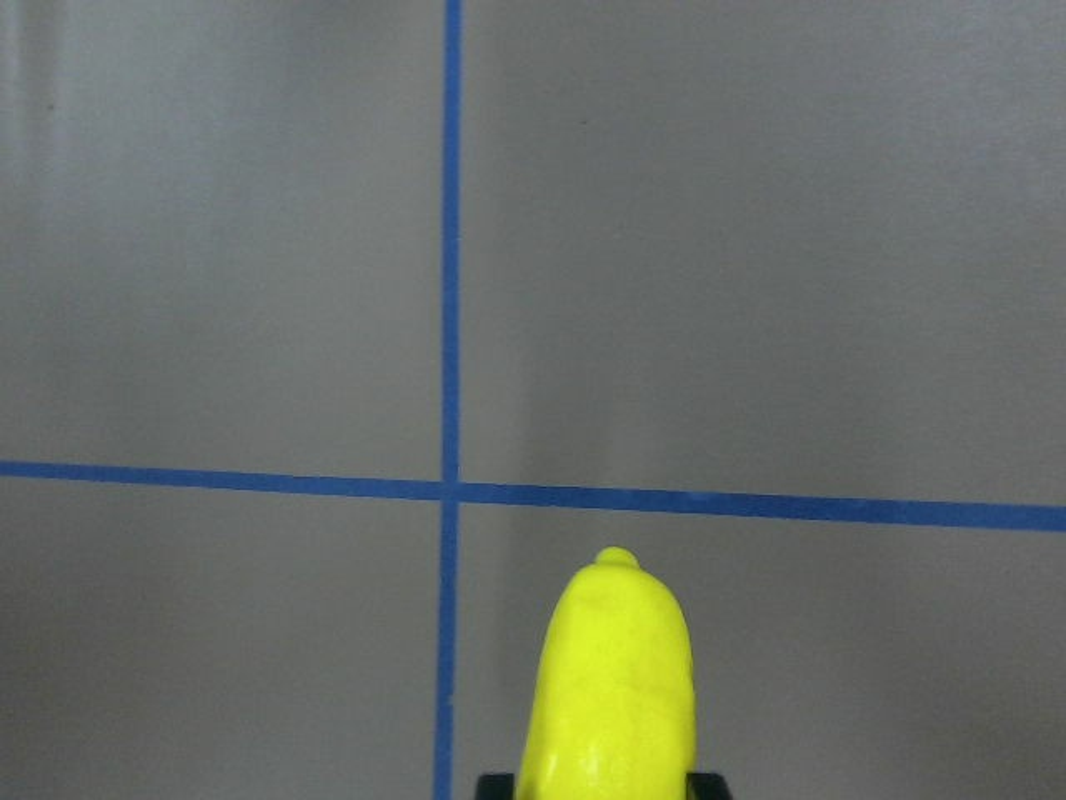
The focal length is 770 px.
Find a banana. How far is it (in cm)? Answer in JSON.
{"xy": [612, 720], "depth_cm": 16.4}
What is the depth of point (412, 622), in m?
0.396
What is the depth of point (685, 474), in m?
0.353
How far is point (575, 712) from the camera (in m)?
0.166
